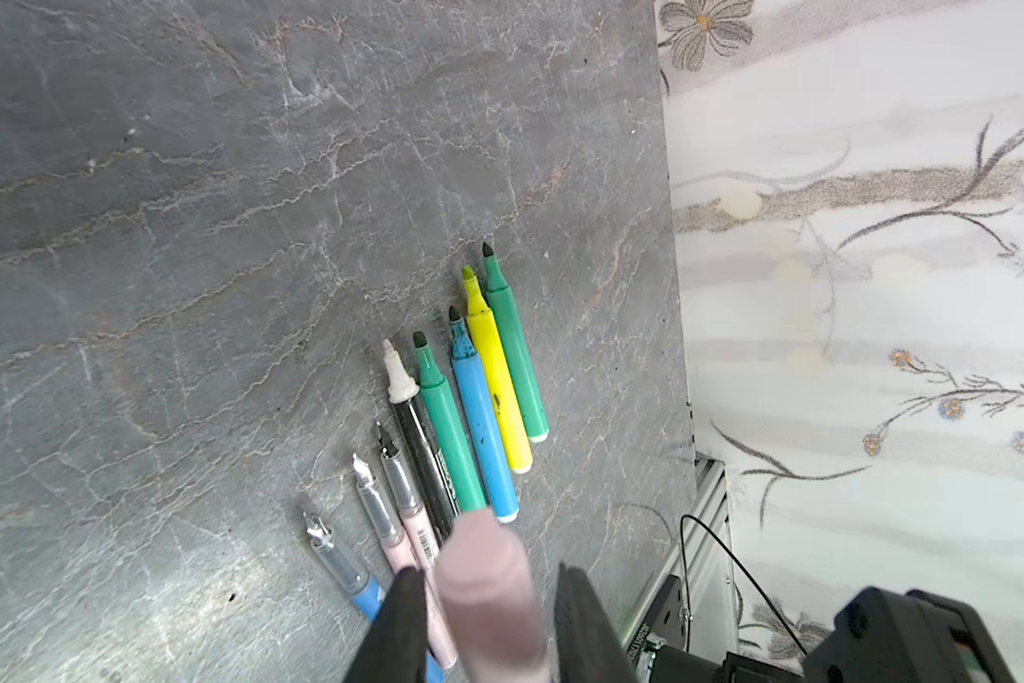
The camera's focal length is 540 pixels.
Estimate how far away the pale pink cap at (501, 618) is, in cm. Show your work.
Real span ≈ 1.2 cm
Opposite edges: (451, 633), (541, 608)
Span in pixels = √((541 - 451)² + (633 - 608)²) = 93 px
Distance from the camera = focal length · real span / span in pixels = 540 · 1.2 / 93 = 7.0 cm
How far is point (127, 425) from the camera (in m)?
0.166
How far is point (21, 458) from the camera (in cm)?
14.5
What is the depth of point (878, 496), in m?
0.613
